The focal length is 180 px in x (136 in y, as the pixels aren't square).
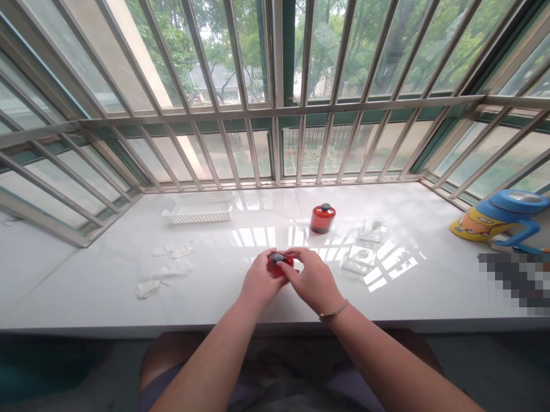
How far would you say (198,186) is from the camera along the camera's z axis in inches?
34.16

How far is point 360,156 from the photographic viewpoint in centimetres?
640.1

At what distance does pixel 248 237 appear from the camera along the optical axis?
4.255 ft

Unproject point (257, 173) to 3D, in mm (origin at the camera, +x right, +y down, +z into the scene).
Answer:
(-83, -201, 815)

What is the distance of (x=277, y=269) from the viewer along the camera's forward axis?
43.1cm

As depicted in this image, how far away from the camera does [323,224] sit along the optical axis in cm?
58.8

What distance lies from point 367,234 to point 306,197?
404 millimetres

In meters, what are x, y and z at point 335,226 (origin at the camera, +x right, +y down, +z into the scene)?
(0.441, 0.198, 1.307)

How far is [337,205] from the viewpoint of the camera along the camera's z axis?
103.3 cm

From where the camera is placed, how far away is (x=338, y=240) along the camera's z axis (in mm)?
1381

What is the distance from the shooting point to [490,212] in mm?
511

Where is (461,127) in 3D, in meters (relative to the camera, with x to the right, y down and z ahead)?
(0.710, -0.395, 0.686)

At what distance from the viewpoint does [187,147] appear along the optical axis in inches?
80.14
